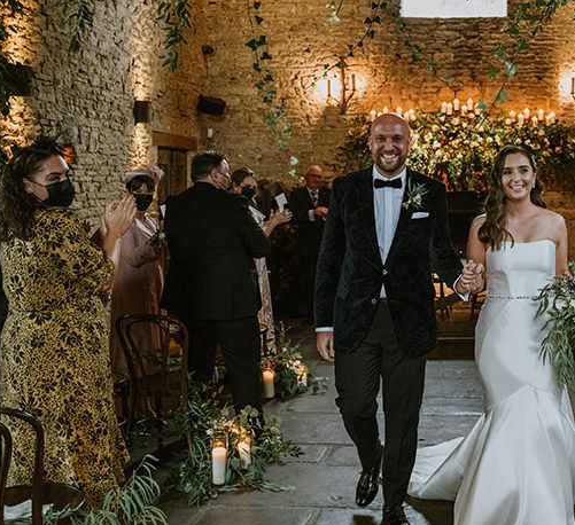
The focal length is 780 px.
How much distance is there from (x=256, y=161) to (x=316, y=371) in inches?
224

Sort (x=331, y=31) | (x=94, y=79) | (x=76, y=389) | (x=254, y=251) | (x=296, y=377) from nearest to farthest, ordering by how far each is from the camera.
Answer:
(x=76, y=389), (x=254, y=251), (x=296, y=377), (x=94, y=79), (x=331, y=31)

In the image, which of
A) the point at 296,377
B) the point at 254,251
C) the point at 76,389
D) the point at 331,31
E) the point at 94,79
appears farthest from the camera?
the point at 331,31

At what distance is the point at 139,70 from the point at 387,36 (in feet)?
13.4

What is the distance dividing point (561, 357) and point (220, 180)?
2.20 metres

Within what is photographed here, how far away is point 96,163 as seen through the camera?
8.24 meters

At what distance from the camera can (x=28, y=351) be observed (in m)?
3.18

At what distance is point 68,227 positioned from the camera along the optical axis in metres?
3.15

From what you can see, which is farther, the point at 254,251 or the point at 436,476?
the point at 254,251

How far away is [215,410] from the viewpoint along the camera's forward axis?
443cm

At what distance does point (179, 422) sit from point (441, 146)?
706cm

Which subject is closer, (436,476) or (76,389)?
(76,389)

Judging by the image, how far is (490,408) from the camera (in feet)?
11.4

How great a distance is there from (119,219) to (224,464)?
148 centimetres

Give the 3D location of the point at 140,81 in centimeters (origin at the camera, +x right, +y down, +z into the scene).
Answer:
(-177, -218, 947)

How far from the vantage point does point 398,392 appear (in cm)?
340

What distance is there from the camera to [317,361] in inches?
288

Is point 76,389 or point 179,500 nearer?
point 76,389

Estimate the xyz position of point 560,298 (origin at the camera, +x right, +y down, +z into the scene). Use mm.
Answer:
(1189, 158, 3347)

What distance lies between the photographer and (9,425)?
3214 millimetres

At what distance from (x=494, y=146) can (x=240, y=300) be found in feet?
22.4

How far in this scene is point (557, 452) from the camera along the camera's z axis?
3.32 m

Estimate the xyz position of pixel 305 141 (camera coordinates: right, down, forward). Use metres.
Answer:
(0.28, -1.84, 11.83)
